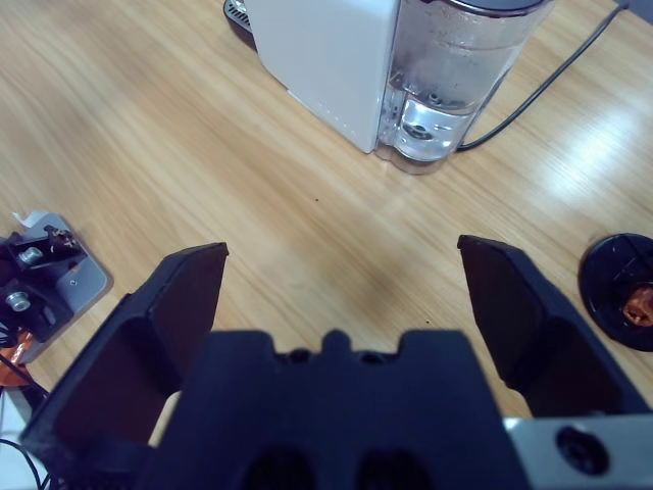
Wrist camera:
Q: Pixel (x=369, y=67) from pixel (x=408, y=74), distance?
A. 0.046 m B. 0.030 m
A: B
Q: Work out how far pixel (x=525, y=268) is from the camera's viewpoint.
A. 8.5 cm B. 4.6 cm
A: A
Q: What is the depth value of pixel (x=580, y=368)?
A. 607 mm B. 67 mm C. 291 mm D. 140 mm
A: B
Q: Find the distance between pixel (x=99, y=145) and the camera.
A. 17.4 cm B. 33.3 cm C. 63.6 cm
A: B
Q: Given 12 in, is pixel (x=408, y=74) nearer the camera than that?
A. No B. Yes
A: B
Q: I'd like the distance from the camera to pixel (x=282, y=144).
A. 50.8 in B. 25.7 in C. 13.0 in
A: C
